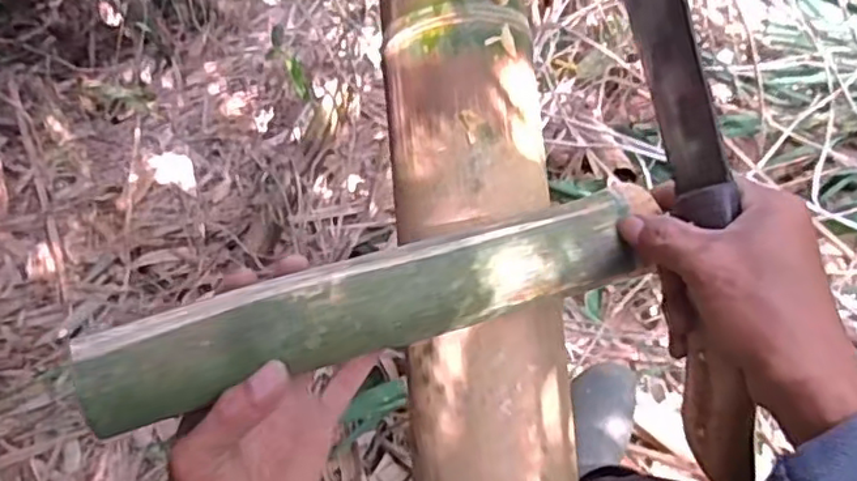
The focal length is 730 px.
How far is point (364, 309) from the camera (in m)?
0.349
